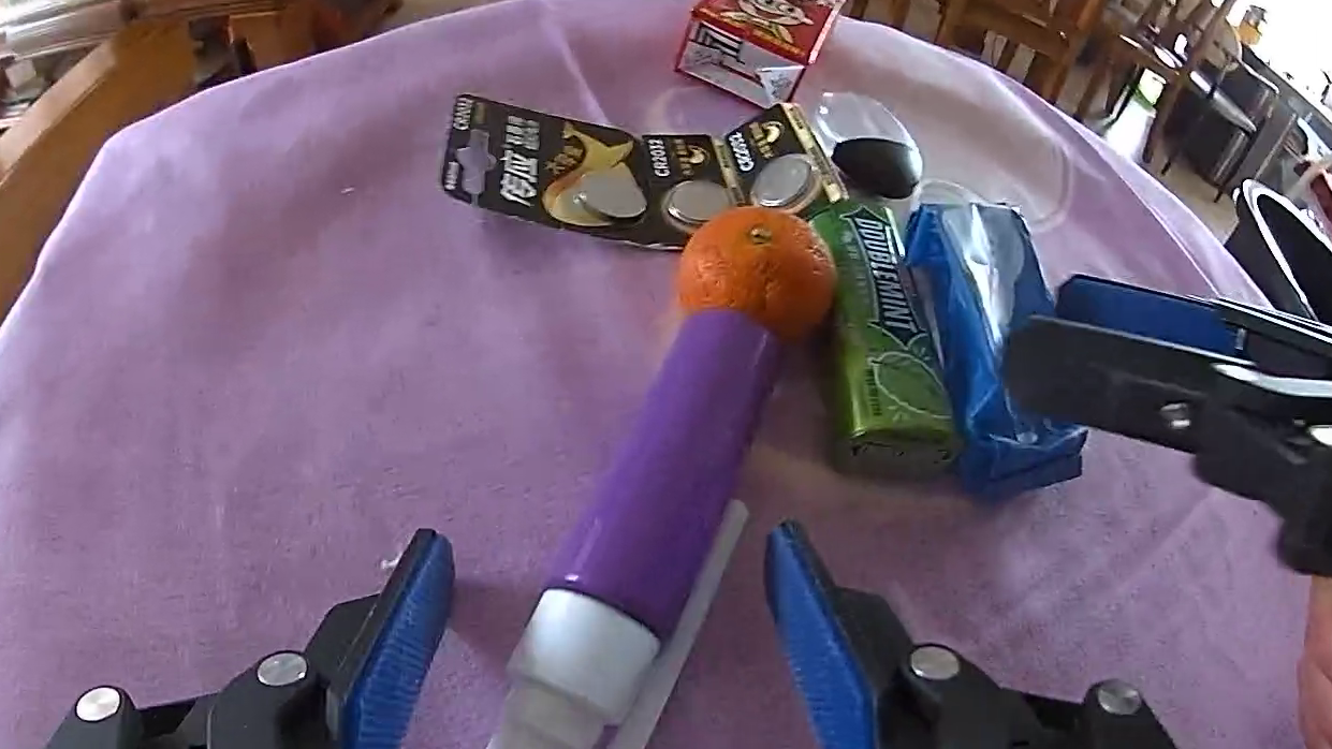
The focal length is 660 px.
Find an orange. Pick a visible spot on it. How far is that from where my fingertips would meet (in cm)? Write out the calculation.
Where the fingertips would meet: at (606, 548), depth ≈ 13.1 cm
Orange: at (760, 277), depth ≈ 13.9 cm
Forward = object depth - fingertip depth = 13.9 - 13.1 = 0.8 cm
Right of the fingertips ≈ 3.3 cm
Down from the fingertips ≈ -5.6 cm
Total distance = √(forward² + right² + down²) = √(0.8² + 3.3² + (-5.6)²) = 6.5 cm
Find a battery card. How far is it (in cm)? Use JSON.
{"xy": [615, 175], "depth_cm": 19.1}
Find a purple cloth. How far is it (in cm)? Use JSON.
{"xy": [218, 411], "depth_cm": 13.7}
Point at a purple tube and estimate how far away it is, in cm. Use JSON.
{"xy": [679, 432], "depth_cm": 12.3}
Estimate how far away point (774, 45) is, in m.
0.22
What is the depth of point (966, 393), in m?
0.13
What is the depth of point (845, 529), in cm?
13.8
